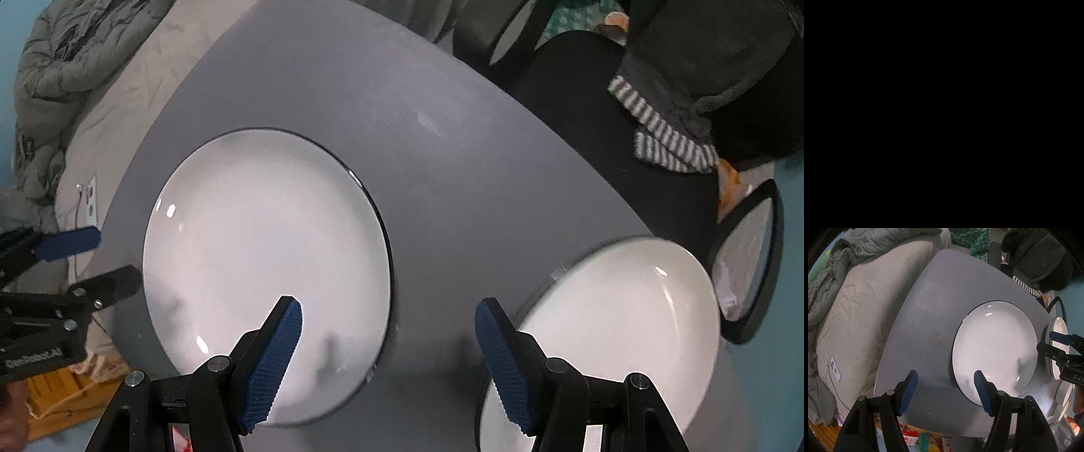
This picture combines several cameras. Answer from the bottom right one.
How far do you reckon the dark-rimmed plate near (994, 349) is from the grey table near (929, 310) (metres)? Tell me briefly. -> Approximately 0.128 m.
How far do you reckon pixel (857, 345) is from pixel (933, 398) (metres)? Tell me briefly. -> Approximately 0.451 m.
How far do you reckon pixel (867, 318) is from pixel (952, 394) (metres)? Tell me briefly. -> Approximately 0.469 m.
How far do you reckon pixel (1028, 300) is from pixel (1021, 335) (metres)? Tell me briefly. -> Approximately 0.111 m.
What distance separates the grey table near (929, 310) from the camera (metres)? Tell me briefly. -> Somewhere near 0.164 m.
